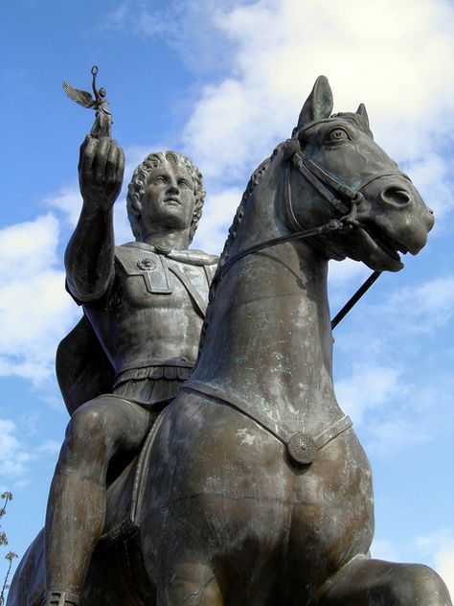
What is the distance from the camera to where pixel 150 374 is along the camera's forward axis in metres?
7.25

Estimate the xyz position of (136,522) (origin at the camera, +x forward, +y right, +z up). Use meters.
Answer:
(6.18, -0.48, -1.17)

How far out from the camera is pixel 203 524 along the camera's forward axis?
5723 mm

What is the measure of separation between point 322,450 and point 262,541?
1.82 ft

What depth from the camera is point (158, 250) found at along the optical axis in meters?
7.99

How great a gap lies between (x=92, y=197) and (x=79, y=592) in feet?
7.65

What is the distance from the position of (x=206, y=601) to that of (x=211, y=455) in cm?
71

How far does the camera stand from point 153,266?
25.5 ft

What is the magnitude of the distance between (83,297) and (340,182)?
2.07 m

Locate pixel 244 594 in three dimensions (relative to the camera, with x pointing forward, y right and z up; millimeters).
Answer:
(5758, 88, -1445)

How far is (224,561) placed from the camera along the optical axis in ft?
18.7

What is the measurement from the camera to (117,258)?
7.77 meters

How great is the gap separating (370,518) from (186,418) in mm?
1089

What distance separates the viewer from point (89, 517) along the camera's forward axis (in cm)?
641

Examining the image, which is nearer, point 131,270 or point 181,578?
point 181,578

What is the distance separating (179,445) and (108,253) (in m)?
1.82

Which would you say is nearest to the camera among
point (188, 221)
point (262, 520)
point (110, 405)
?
point (262, 520)

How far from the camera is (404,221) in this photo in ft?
20.0

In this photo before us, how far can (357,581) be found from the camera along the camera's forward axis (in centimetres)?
575

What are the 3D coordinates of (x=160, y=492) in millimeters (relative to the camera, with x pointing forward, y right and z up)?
(5992, -344, -978)

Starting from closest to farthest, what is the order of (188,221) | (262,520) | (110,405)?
(262,520) < (110,405) < (188,221)

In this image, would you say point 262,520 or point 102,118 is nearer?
point 262,520

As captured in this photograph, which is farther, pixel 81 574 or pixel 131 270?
pixel 131 270
